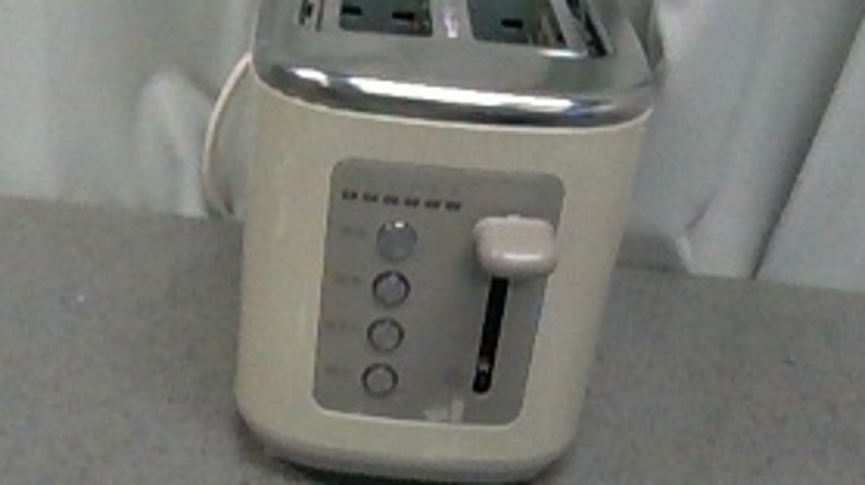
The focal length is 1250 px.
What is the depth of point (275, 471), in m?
0.544
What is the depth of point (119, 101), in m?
0.734
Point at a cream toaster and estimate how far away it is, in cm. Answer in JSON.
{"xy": [452, 82], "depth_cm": 43.6}
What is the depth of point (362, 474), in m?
0.542
